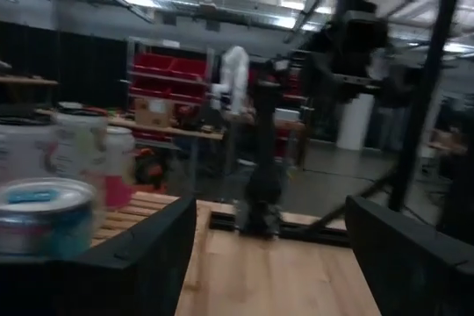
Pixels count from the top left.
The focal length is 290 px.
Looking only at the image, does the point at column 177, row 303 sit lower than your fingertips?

Yes.

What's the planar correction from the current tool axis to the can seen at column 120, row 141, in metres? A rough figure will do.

0.20 metres to the left / 0.06 metres down.

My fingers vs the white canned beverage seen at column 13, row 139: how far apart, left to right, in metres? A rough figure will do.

0.20 metres to the left.

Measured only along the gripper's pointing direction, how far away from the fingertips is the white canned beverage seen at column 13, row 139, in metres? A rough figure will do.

0.12 metres.

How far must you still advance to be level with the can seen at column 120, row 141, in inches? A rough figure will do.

12 inches.

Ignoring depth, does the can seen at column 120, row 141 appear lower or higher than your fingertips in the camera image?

Higher.

